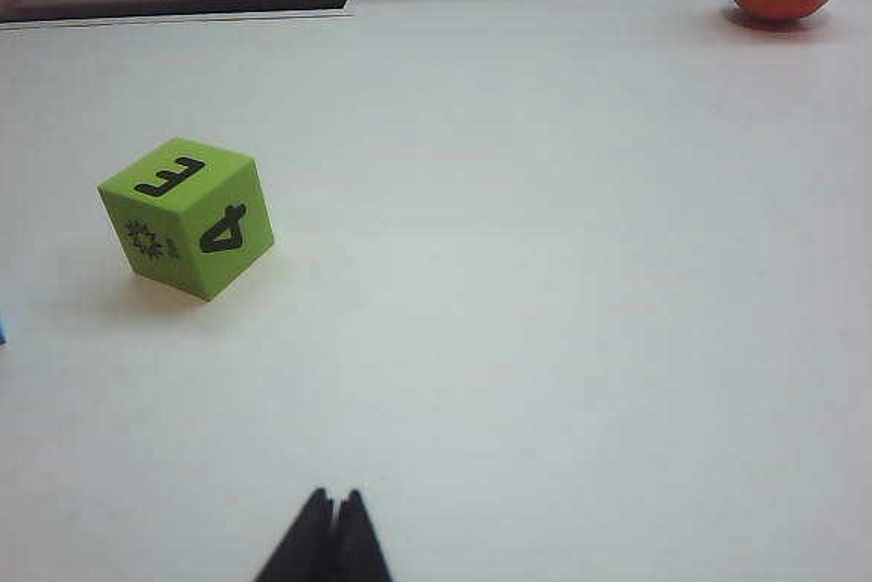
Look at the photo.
Input: By how much should the gripper move forward to bring its tips level with the green block?
Output: 19.2 centimeters
Input: Is the gripper more to the left than the green block is?
Output: no
